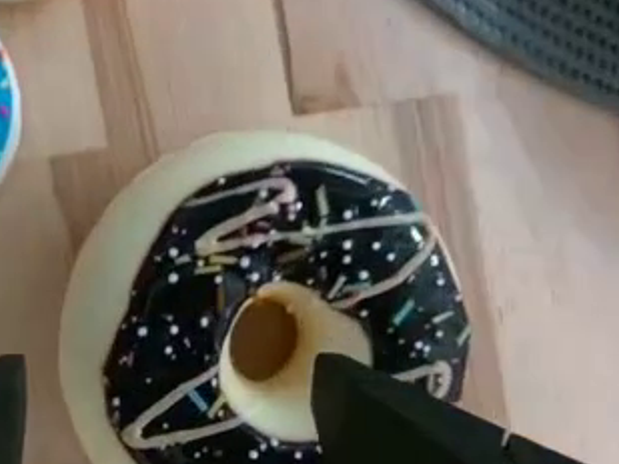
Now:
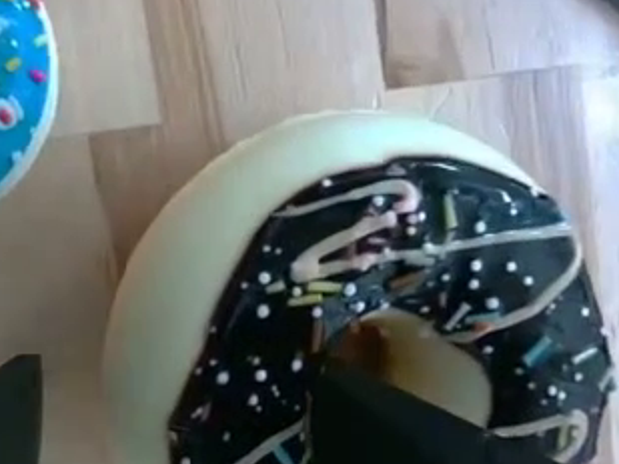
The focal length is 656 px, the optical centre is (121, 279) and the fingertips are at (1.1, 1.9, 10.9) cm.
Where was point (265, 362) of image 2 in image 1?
[177, 319]
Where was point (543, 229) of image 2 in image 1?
[400, 216]
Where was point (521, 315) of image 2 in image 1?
[387, 284]
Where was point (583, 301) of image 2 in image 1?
[438, 273]
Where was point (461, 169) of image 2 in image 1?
[332, 170]
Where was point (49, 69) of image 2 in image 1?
[12, 105]
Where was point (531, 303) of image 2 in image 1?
[395, 274]
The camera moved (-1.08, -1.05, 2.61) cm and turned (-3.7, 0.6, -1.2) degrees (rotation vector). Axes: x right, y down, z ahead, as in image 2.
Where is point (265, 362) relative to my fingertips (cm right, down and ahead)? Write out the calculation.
Same point in image 1: (177, 319)
Lens distortion: small
Corrected for the turn = (177, 319) rotated by (3.7, -0.6, 1.2) degrees = (170, 278)
Shift in x = 170 − 265 = -95 px
Pixels from centre = 170 − 121 = 49 px
Depth = (focal length × move right − pixels from centre × move ahead) ÷ shift = (656 × (-1.08) − 49 × 2.61) ÷ (-95) = (-708.48 − 127.89) ÷ (-95) = -836.37 ÷ (-95) = 8.8 cm
Right of the camera = (x − centre x) × depth ÷ focal length = (265 − 121) × 8.8 ÷ 656 = 1.9 cm
Down from the camera = (y − centre y) × depth ÷ focal length = (362 − 279) × 8.8 ÷ 656 = 1.1 cm
Offset = (right, down, depth) − fingertips = (1.9, 1.1, 8.8) − (1.1, 1.9, 10.9) = (0.8, -0.8, -2.1) cm
Would the fingertips close on that exact spot? maybe
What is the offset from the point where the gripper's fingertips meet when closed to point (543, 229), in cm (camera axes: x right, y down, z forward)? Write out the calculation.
Same point in image 1: (400, 216)
Lens distortion: small
Corrected for the turn = (400, 216) rotated by (3.7, -0.6, 1.2) degrees = (396, 179)
Shift in x = 396 − 543 = -147 px
Pixels from centre = 396 − 121 = 275 px
Depth = (focal length × move right − pixels from centre × move ahead) ÷ shift = (656 × (-1.08) − 275 × 2.61) ÷ (-147) = (-708.48 − 717.75) ÷ (-147) = -1426.23 ÷ (-147) = 9.7 cm
Right of the camera = (x − centre x) × depth ÷ focal length = (543 − 121) × 9.7 ÷ 656 = 6.2 cm
Down from the camera = (y − centre y) × depth ÷ focal length = (229 − 279) × 9.7 ÷ 656 = -0.7 cm
Offset = (right, down, depth) − fingertips = (6.2, -0.7, 9.7) − (1.1, 1.9, 10.9) = (5.1, -2.6, -1.2) cm
Would the fingertips close on that exact spot? no
